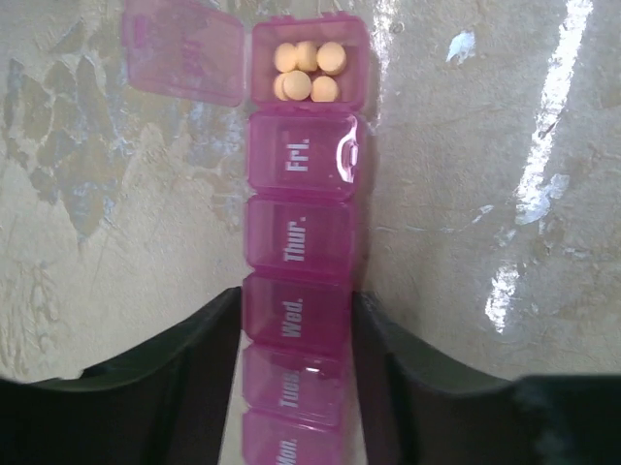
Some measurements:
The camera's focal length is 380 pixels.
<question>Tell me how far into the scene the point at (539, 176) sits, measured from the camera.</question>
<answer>Close to 0.127 meters.</answer>
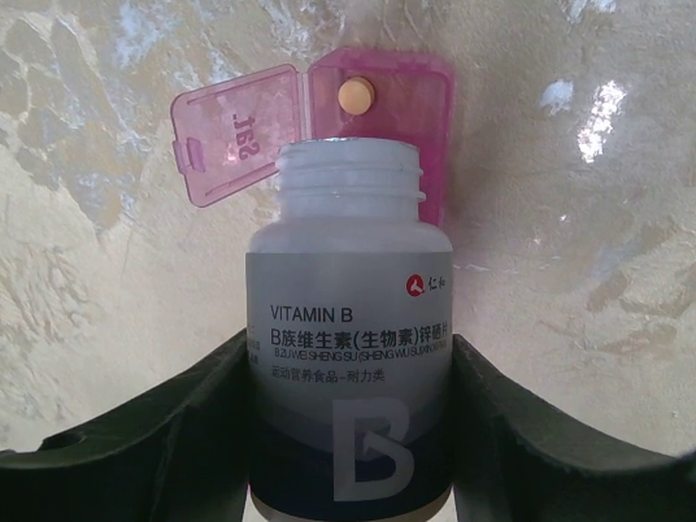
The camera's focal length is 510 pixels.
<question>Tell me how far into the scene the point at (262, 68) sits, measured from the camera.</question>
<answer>Close to 0.159 meters.</answer>
